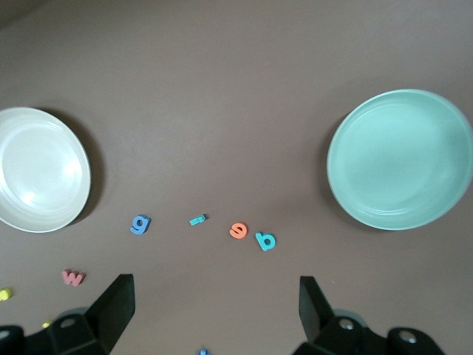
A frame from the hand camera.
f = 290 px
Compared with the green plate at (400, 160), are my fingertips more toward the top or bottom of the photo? bottom
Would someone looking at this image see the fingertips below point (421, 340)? no
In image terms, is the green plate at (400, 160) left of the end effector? no
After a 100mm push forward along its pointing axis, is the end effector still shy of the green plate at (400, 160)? yes
